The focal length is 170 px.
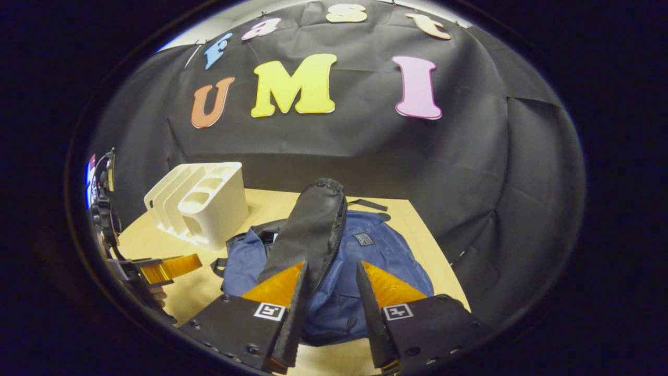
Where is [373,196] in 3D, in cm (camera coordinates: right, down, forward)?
(16.9, -3.4, 67.1)

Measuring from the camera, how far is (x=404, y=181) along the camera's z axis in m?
0.61

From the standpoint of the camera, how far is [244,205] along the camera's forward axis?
1.618ft

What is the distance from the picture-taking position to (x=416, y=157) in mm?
534

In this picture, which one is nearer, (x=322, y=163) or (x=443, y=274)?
(x=443, y=274)

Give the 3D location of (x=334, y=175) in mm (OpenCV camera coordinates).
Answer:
(12, -119, 628)

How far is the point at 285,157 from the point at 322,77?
382 millimetres

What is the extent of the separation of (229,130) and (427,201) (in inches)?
36.12

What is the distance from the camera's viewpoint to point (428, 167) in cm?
54.5

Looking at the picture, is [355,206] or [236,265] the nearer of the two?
[236,265]

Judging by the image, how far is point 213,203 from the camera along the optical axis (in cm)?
33.1

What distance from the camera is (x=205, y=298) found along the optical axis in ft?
0.72

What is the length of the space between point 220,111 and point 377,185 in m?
0.83

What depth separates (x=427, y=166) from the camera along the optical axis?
54.4 centimetres

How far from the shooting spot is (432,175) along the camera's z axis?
0.55 m

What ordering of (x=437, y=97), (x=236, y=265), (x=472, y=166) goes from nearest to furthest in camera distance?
(x=236, y=265), (x=437, y=97), (x=472, y=166)

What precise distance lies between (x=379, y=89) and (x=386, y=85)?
0.100ft

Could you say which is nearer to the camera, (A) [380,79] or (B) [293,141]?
(A) [380,79]

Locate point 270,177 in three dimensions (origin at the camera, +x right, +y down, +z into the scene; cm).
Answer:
(-25.3, -12.2, 68.0)

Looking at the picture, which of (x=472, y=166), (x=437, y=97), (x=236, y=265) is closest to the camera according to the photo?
(x=236, y=265)

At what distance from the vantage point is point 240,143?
2.060ft

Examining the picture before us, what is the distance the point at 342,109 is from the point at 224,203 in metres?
0.49

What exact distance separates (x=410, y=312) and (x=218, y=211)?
17.13 inches
